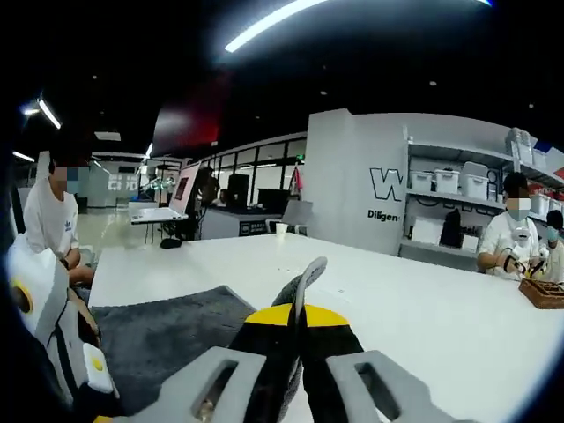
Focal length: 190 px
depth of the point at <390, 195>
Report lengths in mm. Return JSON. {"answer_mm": 2415}
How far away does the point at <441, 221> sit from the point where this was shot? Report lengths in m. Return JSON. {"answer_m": 1.699}
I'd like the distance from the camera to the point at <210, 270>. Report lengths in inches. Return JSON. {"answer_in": 20.9}
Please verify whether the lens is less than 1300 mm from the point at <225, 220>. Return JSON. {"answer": false}
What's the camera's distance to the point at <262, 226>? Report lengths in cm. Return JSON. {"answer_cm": 277.4}
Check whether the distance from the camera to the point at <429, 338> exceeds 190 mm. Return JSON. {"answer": true}
